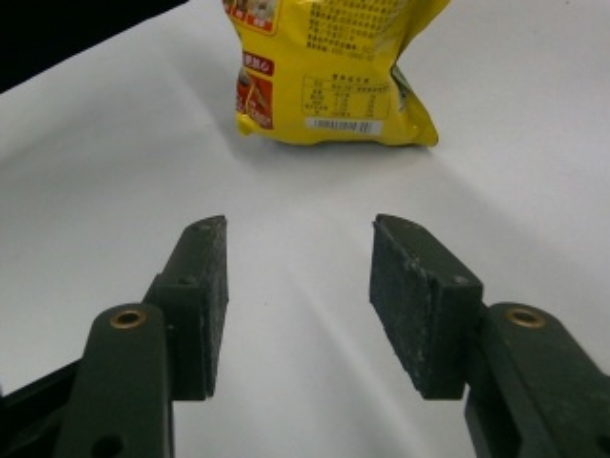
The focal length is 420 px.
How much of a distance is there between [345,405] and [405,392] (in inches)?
0.81

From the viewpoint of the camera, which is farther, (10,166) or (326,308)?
(10,166)

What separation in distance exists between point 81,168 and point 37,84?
0.141 meters

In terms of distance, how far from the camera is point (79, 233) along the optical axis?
220 mm

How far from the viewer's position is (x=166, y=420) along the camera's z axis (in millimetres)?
49

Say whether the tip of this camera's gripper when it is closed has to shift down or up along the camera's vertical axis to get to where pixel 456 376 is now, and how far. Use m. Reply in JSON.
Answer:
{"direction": "down", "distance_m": 0.021}

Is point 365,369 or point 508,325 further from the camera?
point 365,369

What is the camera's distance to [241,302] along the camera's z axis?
176 mm

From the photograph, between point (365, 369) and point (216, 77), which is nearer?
point (365, 369)

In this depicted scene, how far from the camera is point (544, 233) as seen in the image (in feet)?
0.560

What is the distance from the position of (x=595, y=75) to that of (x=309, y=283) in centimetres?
17.7

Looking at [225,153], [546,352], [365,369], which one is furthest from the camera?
[225,153]

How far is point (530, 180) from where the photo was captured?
0.613ft

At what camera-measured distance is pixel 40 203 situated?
0.792ft

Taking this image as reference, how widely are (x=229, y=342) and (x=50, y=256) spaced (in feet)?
0.400

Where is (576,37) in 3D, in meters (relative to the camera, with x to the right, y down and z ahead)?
(0.146, -0.104, 0.237)

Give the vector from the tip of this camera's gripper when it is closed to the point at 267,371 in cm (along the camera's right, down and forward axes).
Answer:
(-1.3, 4.8, 4.4)

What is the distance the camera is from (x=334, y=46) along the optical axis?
0.505 feet

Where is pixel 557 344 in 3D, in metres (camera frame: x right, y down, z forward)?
(0.038, 0.018, 0.066)

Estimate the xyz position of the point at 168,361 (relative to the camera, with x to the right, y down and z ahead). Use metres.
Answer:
(-0.021, 0.020, 0.062)

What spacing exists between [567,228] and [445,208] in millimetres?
45

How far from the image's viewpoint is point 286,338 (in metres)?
0.163

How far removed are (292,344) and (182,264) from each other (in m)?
0.092

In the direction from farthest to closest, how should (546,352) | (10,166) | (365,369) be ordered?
1. (10,166)
2. (365,369)
3. (546,352)

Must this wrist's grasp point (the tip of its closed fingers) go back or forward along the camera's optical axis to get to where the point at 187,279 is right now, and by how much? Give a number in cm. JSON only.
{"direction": "back", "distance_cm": 3.9}

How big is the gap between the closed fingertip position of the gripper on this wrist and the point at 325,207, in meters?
0.088

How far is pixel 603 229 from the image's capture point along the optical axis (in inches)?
6.57
